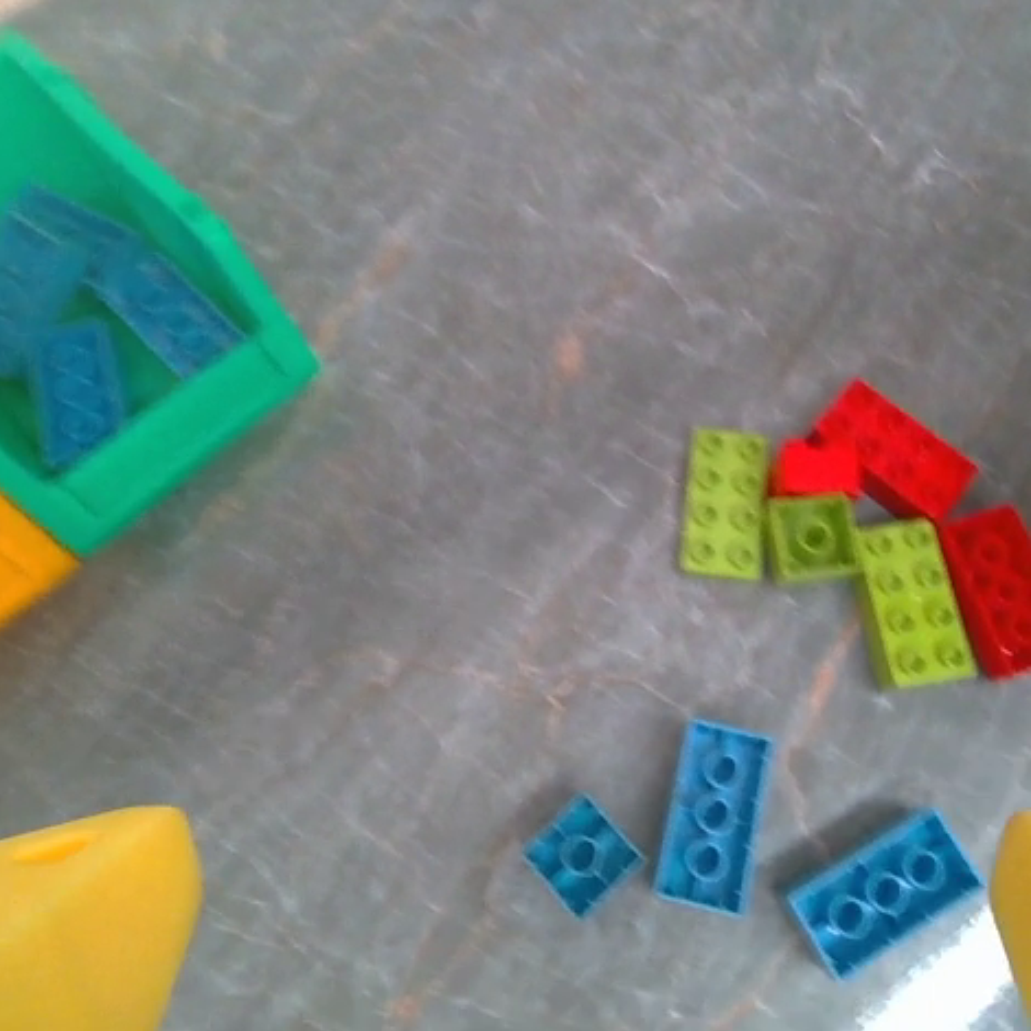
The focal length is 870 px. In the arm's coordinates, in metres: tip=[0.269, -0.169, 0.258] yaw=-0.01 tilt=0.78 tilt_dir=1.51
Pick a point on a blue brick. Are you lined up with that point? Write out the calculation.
Blue brick: pixel (584, 856)
Spot straight below the gripper: (568, 831)
Gap right in the picture ≈ 0.006 m
Gap up in the picture ≈ -0.009 m
Picture right, in the arm's axes = (cos(yaw), sin(yaw)) = (cos(-0.01), sin(-0.01)) = (1.000, -0.010)
Picture up, in the arm's axes = (-sin(yaw), cos(yaw)) = (0.010, 1.000)
Move = gap right · picture right + gap up · picture up = 0.006 · (1.000, -0.010) + (-0.009) · (0.010, 1.000) = (0.006, -0.009) m
New position = tip + move = (0.269, -0.169) + (0.006, -0.009) = (0.275, -0.178) m
Length of the move = √(0.006² + (-0.009)²) = 0.011 m
Lined up (within 0.02 m)? 0.011 < 0.02, so yes
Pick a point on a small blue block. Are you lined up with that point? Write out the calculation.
Small blue block: pixel (896, 882)
Spot straight below the gripper: (568, 831)
Gap right in the picture ≈ 0.116 m
Gap up in the picture ≈ -0.019 m
Picture right, in the arm's axes = (cos(yaw), sin(yaw)) = (cos(-0.01), sin(-0.01)) = (1.000, -0.010)
Picture up, in the arm's axes = (-sin(yaw), cos(yaw)) = (0.010, 1.000)
Move = gap right · picture right + gap up · picture up = 0.116 · (1.000, -0.010) + (-0.019) · (0.010, 1.000) = (0.116, -0.020) m
New position = tip + move = (0.269, -0.169) + (0.116, -0.020) = (0.385, -0.189) m
Length of the move = √(0.116² + (-0.020)²) = 0.118 m
Lined up (within 0.02 m)? 0.118 ≥ 0.02, so no
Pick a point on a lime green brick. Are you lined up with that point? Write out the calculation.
Lime green brick: pixel (915, 630)
Spot straight below the gripper: (568, 831)
Gap right in the picture ≈ 0.135 m
Gap up in the picture ≈ 0.072 m
Picture right, in the arm's axes = (cos(yaw), sin(yaw)) = (cos(-0.01), sin(-0.01)) = (1.000, -0.010)
Picture up, in the arm's axes = (-sin(yaw), cos(yaw)) = (0.010, 1.000)
Move = gap right · picture right + gap up · picture up = 0.135 · (1.000, -0.010) + 0.072 · (0.010, 1.000) = (0.136, 0.071) m
New position = tip + move = (0.269, -0.169) + (0.136, 0.071) = (0.405, -0.098) m
Length of the move = √(0.136² + 0.071²) = 0.153 m
Lined up (within 0.02 m)? 0.153 ≥ 0.02, so no
